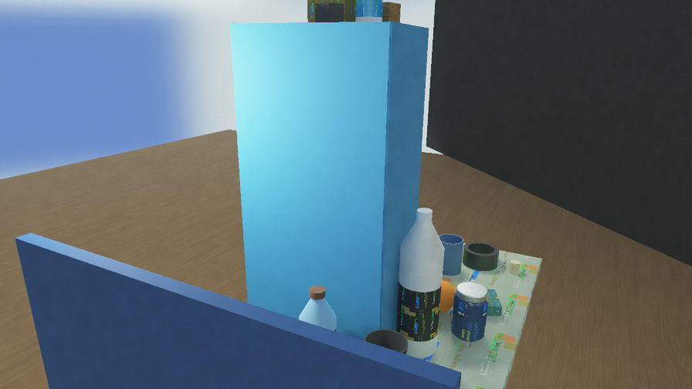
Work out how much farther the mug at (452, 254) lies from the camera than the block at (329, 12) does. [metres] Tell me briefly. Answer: About 0.459 meters further away.
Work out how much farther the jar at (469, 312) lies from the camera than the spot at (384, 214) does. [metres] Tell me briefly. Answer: About 0.170 meters further away.
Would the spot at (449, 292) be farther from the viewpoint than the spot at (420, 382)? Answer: yes
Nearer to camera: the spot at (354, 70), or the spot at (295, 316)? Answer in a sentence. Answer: Pretty sure it's the spot at (354, 70).
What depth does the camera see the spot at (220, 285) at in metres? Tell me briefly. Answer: Depth: 2.487 meters.
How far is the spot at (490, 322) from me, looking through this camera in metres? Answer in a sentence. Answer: That's 1.094 meters.
